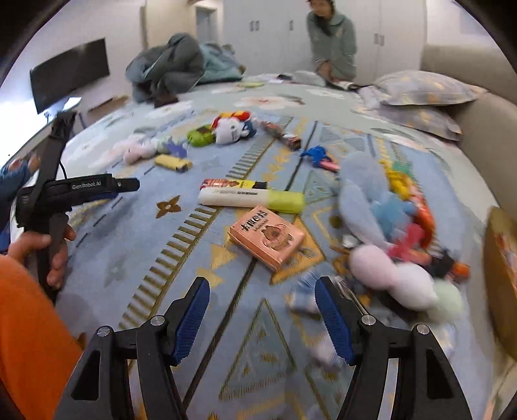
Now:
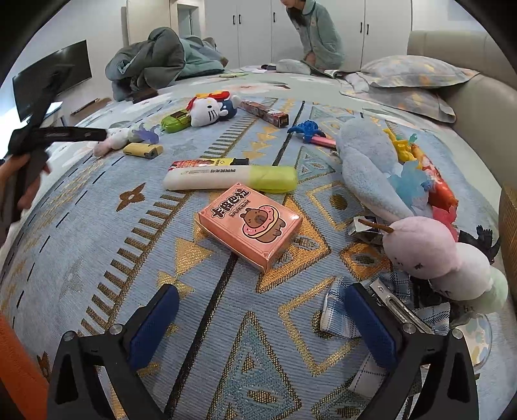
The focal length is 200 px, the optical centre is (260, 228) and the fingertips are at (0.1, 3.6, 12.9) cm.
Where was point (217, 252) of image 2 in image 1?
[242, 255]
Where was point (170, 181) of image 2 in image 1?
[204, 198]
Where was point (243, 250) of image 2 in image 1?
[262, 255]
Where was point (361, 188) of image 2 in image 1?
[349, 216]
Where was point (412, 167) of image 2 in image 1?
[396, 197]
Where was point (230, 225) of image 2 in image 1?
[253, 237]
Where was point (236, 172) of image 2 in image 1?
[257, 195]
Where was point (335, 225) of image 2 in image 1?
[330, 240]
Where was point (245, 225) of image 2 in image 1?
[264, 237]
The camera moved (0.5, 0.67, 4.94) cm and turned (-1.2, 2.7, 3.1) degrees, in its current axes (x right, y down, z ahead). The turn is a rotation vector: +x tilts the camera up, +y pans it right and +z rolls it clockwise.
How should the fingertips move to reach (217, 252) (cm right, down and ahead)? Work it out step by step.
Match in image 1: (242, 255)
Lens distortion: small
Without the rotation = (242, 255) rotated by (1.2, -2.7, -3.1) degrees = (234, 252)
Parallax in x = 234 − 217 = 17 px
Pixels from centre = 234 − 260 = -26 px
Depth = (focal length × move right − pixels from centre × move ahead) ÷ parallax = (200 × 0.5 − (-26) × 4.94) ÷ 17 = (100 − (-128.44)) ÷ 17 = 228.44 ÷ 17 = 13.4 cm
Right of the camera = (x − centre x) × depth ÷ focal length = (217 − 260) × 13.4 ÷ 200 = -2.9 cm
Down from the camera = (y − centre y) × depth ÷ focal length = (252 − 228) × 13.4 ÷ 200 = 1.6 cm
From the fingertips = (right, down, depth) − fingertips = (-2.9, 1.6, 13.4) − (0.1, 3.6, 12.9) = (-3.0, -2.0, 0.5) cm
If I closed now, would that point be between the fingertips? no
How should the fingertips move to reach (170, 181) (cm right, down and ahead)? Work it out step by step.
Match in image 1: (204, 198)
Lens distortion: too large to triangulate
Depth ≈ 16.0 cm
Right of the camera ≈ -7.9 cm
Down from the camera ≈ -4.2 cm
From the fingertips = (right, down, depth) − fingertips = (-7.9, -4.2, 16.0) − (0.1, 3.6, 12.9) = (-8.0, -7.8, 3.1) cm
If I closed now, would that point be between the fingertips? no
